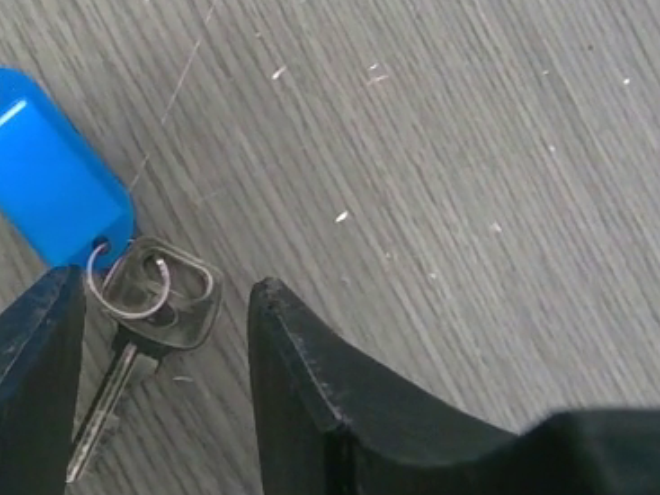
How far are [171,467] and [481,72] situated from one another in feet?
0.37

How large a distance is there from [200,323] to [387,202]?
1.97 inches

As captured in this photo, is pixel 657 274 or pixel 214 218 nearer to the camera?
pixel 214 218

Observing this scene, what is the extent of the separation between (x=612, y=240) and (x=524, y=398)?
4.3 centimetres

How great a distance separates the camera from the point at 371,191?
179 millimetres

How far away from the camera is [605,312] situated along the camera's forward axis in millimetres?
197

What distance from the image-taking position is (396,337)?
0.592 feet

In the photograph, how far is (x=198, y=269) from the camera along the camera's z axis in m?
0.17

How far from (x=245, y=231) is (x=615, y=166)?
0.299ft

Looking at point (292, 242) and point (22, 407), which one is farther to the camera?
point (292, 242)

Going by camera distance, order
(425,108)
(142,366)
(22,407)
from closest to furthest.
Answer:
(22,407), (142,366), (425,108)

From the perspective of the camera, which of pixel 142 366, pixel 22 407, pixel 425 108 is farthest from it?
pixel 425 108

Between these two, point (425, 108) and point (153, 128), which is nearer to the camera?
point (153, 128)

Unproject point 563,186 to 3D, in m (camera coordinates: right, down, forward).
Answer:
(0.053, -0.015, 0.194)

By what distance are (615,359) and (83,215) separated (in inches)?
5.02

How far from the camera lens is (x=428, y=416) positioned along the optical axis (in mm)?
86

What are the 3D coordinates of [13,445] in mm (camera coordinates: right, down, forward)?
(-35, 22, 82)

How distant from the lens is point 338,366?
101mm

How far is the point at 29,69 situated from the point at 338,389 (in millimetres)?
103

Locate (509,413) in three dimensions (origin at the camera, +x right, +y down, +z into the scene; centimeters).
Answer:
(3.9, 3.7, 18.9)

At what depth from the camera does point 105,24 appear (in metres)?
0.16

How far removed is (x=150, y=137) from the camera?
163mm

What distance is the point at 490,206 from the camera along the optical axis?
7.41 inches
